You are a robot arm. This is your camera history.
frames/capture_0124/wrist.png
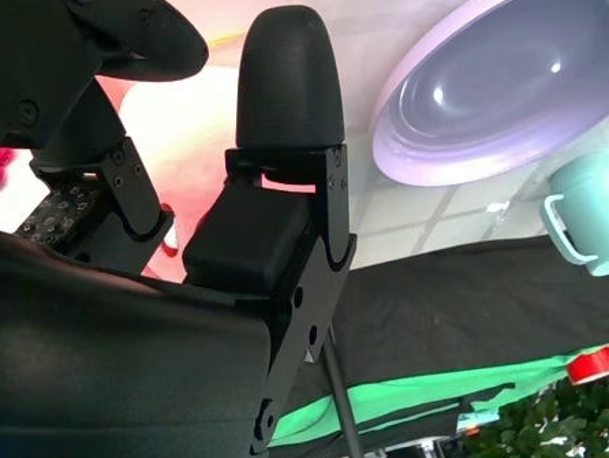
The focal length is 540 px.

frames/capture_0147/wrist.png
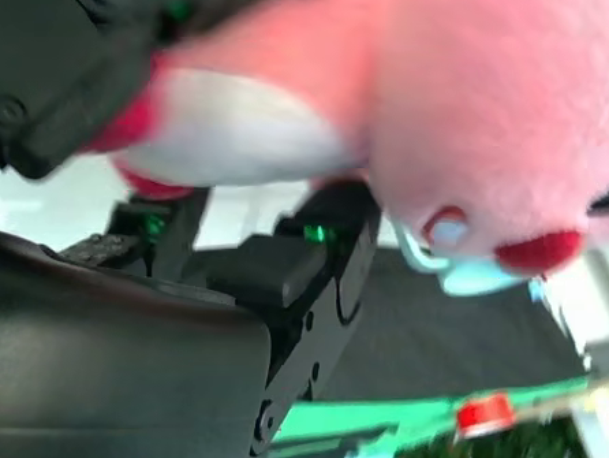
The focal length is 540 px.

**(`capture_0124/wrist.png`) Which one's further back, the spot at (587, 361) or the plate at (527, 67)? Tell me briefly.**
The spot at (587, 361), I'd say.

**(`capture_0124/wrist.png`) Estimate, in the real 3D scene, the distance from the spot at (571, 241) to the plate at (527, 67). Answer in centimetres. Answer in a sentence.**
The distance is about 20.8 cm.

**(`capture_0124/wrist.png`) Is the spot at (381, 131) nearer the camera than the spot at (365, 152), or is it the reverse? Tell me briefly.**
Looks like the spot at (381, 131).

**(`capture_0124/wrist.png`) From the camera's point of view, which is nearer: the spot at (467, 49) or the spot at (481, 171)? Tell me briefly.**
Going with the spot at (467, 49).

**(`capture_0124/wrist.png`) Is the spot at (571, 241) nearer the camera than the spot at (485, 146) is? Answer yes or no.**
no

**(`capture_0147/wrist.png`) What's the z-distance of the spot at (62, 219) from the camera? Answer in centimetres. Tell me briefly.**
Looks like 39.1 cm.

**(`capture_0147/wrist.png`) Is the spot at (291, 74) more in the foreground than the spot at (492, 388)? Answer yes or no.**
yes

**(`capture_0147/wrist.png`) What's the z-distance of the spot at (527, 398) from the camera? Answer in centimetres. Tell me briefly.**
Around 95.6 cm.

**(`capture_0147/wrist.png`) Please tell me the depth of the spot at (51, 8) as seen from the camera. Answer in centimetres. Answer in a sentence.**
Its depth is about 7.2 cm.

